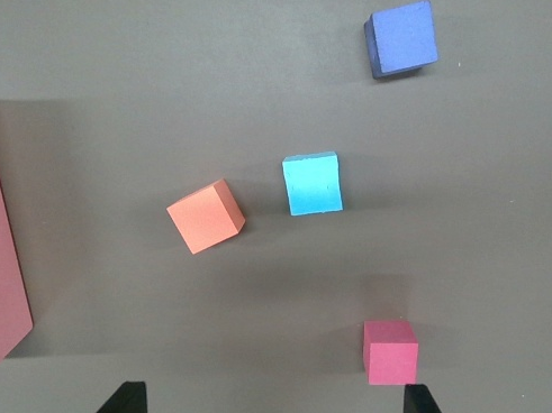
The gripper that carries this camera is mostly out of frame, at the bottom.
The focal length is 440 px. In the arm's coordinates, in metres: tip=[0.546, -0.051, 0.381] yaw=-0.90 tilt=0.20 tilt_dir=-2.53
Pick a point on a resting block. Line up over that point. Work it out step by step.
Resting block: at (399, 33)
Where the gripper would land: (298, 200)
Error right in the image ≈ 0.105 m
Error up in the image ≈ 0.171 m
Image right, in the arm's axes = (cos(yaw), sin(yaw)) = (cos(-0.90), sin(-0.90)) = (0.622, -0.783)
Image up, in the arm's axes = (-sin(yaw), cos(yaw)) = (0.783, 0.622)
Move = error right × image right + error up × image up = 0.105 × (0.622, -0.783) + 0.171 × (0.783, 0.622) = (0.199, 0.024) m
New position = tip + move = (0.546, -0.051) + (0.199, 0.024) = (0.745, -0.027) m
Length of the move = √(0.199² + 0.024²) = 0.200 m
Lined up to begin with (within 0.02 m)? 0.200 ≥ 0.02, so no
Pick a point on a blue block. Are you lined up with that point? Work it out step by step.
Blue block: at (309, 174)
Where the gripper would land: (298, 200)
Error right in the image ≈ 0.012 m
Error up in the image ≈ 0.028 m
Image right, in the arm's axes = (cos(yaw), sin(yaw)) = (cos(-0.90), sin(-0.90)) = (0.622, -0.783)
Image up, in the arm's axes = (-sin(yaw), cos(yaw)) = (0.783, 0.622)
Move = error right × image right + error up × image up = 0.012 × (0.622, -0.783) + 0.028 × (0.783, 0.622) = (0.029, 0.008) m
New position = tip + move = (0.546, -0.051) + (0.029, 0.008) = (0.575, -0.043) m
Length of the move = √(0.029² + 0.008²) = 0.030 m
Lined up (within 0.02 m)? 0.030 ≥ 0.02, so no
